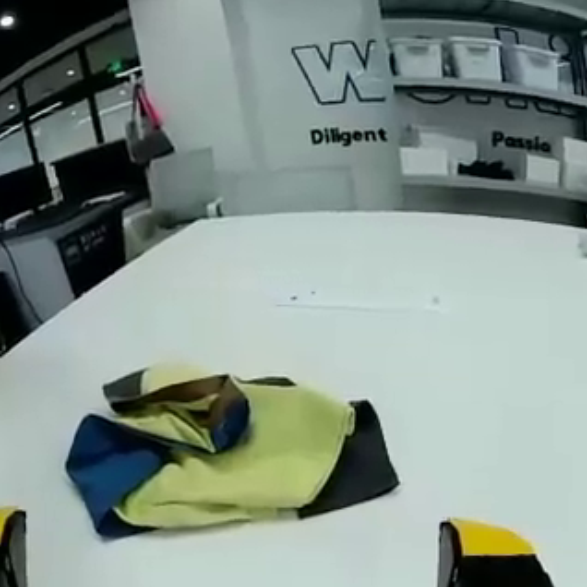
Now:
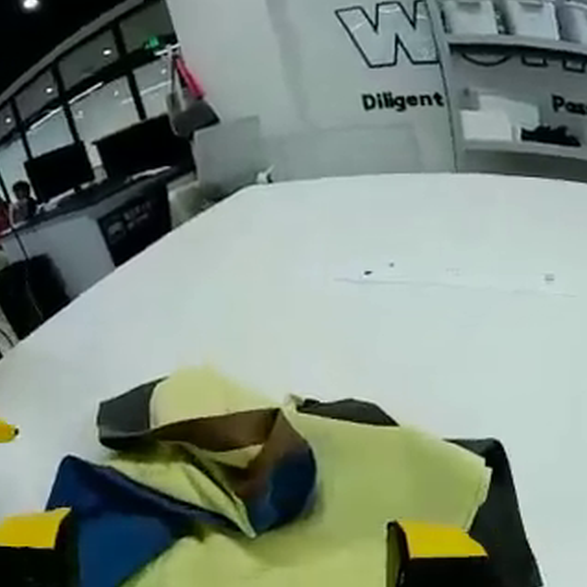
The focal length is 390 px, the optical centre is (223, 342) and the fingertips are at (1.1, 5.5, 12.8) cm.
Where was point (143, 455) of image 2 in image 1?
[138, 413]
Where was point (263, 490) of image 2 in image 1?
[218, 422]
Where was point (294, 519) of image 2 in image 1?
[237, 443]
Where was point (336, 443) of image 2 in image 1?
[261, 397]
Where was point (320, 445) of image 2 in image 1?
[252, 397]
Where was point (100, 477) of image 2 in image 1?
[113, 427]
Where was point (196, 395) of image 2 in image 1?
[171, 378]
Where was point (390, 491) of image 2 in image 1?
[295, 425]
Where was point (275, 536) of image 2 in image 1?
[226, 454]
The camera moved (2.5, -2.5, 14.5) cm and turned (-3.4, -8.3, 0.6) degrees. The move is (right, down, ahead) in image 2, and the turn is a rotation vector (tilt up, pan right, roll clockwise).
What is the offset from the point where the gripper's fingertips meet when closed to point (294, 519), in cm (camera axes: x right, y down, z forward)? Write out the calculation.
In image 1: (237, 443)
Lens distortion: too large to triangulate
Estimated depth: about 18.8 cm
Right of the camera: about 3.7 cm
Down from the camera: about 9.3 cm
Offset = (right, down, depth) - fingertips = (3.7, 9.3, 18.8) - (1.1, 5.5, 12.8) = (2.6, 3.8, 6.0) cm
Would closing now pinch that exact spot? no
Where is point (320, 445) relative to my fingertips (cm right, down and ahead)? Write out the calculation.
In image 1: (252, 397)
Lens distortion: small
With the camera's turn undone = (252, 397) rotated by (3.4, 8.3, -0.6) degrees = (310, 374)
Shift in y = 374 - 445 = -71 px
Pixels from centre = 374 - 342 = 32 px
Depth = (focal length * move down - pixels from centre * move ahead) / shift = (390 * (-2.5) - 32 * 14.5) / (-71) = (-975 - 464) / (-71) = -1439 / (-71) = 20.3 cm
Right of the camera: about 5.3 cm
Down from the camera: about 5.6 cm
Offset = (right, down, depth) - fingertips = (5.3, 5.6, 20.3) - (1.1, 5.5, 12.8) = (4.2, 0.1, 7.5) cm
Would closing now pinch that exact spot? no
